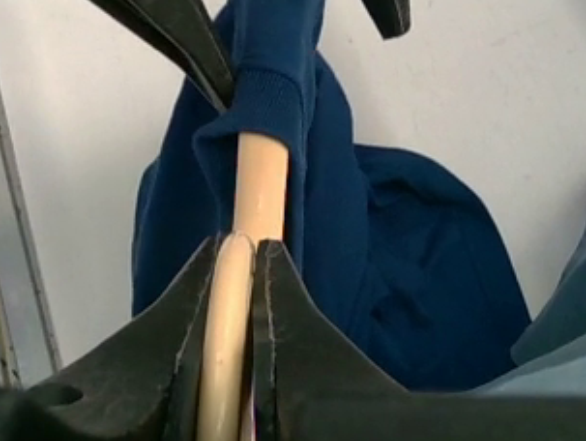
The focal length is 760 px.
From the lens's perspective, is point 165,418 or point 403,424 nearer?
point 403,424

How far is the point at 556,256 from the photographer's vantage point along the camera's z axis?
540 millimetres

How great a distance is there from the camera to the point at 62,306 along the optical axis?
0.480m

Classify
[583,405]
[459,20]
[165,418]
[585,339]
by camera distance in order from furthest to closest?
[459,20]
[585,339]
[165,418]
[583,405]

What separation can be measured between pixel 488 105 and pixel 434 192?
0.103m

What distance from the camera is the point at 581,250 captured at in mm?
453

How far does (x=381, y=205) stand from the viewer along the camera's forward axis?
0.524 meters

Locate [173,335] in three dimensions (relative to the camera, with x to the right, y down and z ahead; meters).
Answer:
(-0.015, 0.014, 0.097)

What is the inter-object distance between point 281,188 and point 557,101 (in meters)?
0.456

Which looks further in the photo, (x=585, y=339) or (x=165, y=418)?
(x=585, y=339)

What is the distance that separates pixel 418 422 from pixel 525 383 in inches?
12.70

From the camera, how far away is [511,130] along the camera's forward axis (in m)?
0.576

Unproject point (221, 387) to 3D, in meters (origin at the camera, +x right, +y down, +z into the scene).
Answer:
(-0.010, 0.024, 0.109)

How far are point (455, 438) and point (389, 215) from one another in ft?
1.629

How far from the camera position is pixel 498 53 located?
0.603m

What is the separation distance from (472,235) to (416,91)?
124 mm

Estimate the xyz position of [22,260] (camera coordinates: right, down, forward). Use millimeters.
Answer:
(-177, 26, 493)

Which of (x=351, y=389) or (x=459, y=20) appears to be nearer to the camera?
(x=351, y=389)

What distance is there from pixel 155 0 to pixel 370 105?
0.393 metres

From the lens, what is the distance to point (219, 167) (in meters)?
0.212

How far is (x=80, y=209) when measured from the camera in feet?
1.662

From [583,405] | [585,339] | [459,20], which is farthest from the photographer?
[459,20]

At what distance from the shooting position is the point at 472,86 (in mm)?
587
